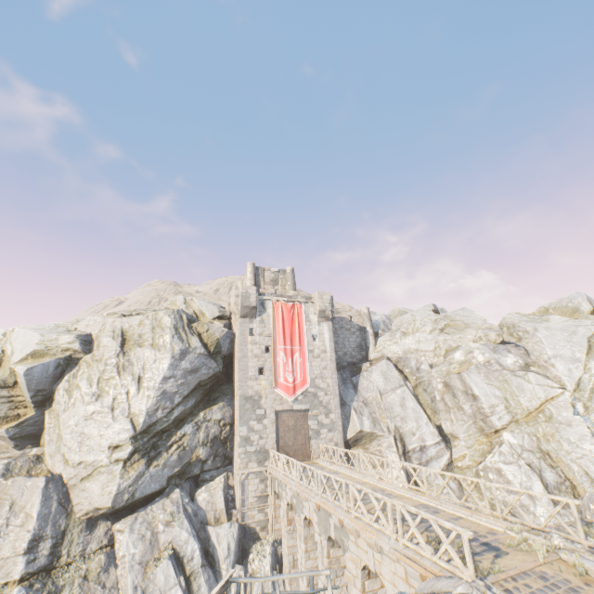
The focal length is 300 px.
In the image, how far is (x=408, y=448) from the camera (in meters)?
25.2

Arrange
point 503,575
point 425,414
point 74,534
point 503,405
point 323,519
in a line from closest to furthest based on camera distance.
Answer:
point 503,575 → point 323,519 → point 74,534 → point 503,405 → point 425,414

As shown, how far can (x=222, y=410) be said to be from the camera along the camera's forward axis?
2445cm

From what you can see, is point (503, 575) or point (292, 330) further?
point (292, 330)

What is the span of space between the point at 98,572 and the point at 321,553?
42.8 ft

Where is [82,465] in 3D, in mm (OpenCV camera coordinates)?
(-14118, 11069, 19516)

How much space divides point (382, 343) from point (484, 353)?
371 inches

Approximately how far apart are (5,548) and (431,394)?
102ft

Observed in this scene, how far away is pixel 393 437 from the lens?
2577 cm

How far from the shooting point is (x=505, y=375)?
977 inches

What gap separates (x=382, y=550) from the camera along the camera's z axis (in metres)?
10.3

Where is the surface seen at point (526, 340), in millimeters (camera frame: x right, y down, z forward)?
(20544, 3860, 26562)

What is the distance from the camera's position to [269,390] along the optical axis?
24938mm

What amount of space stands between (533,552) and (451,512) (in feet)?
11.5

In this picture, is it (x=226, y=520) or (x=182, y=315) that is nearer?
(x=226, y=520)

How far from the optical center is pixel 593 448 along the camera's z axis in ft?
63.4

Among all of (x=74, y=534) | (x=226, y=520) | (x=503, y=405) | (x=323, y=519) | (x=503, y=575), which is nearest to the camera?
(x=503, y=575)

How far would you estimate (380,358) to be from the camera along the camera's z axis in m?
31.6

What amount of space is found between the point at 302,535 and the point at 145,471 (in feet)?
36.0

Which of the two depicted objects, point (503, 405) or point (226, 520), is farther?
point (503, 405)

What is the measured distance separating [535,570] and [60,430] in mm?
26570

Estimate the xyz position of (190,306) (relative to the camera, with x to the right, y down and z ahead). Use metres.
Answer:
(-10.51, 0.96, 29.36)

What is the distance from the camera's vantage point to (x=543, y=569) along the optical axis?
781 centimetres
